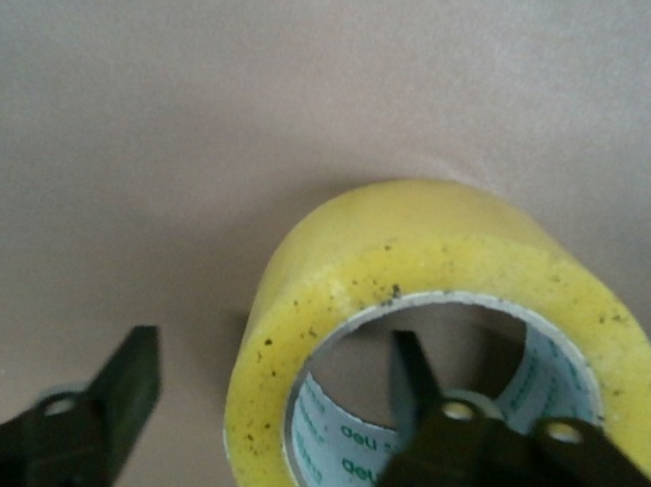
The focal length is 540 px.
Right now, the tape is 68 mm from the gripper tips.
